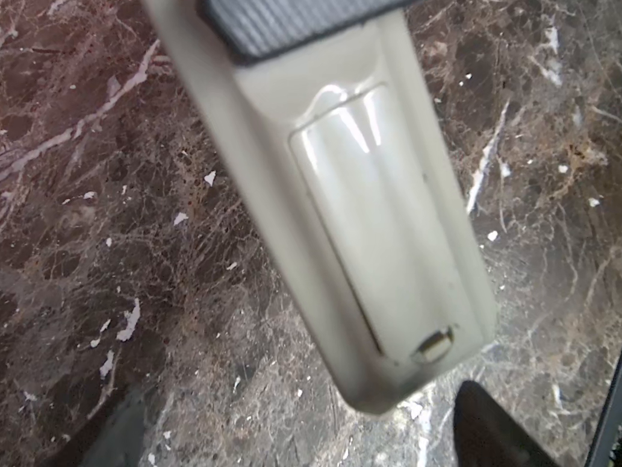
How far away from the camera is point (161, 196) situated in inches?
9.30

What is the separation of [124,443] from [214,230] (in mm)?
155

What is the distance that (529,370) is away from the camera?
0.249 m

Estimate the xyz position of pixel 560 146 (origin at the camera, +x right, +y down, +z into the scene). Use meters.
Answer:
(0.165, -0.055, 0.270)

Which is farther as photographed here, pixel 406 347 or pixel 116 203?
pixel 116 203

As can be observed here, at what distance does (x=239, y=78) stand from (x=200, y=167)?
6.94 inches

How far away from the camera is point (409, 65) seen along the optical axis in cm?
8.4

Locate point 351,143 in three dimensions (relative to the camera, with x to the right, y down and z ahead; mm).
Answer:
(8, -18, 83)

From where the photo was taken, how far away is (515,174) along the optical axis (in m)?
0.264

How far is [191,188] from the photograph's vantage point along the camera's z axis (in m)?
0.239

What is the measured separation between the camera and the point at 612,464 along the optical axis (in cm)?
24.9

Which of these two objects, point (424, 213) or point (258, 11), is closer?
point (258, 11)

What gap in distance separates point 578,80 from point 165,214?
0.290 meters

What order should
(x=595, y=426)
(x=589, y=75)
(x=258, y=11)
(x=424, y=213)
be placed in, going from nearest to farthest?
(x=258, y=11)
(x=424, y=213)
(x=595, y=426)
(x=589, y=75)

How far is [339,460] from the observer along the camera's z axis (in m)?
0.231

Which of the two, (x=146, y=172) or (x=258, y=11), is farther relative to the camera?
(x=146, y=172)

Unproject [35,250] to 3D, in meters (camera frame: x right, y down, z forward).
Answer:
(-0.155, 0.008, 0.225)

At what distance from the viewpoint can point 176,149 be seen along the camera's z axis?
0.241 m

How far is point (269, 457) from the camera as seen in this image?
0.744ft

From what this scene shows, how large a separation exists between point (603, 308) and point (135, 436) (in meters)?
0.269

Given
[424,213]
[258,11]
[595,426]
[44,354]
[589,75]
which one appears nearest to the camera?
[258,11]

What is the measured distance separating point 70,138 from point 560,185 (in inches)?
12.16

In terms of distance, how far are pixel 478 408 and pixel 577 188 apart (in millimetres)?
233
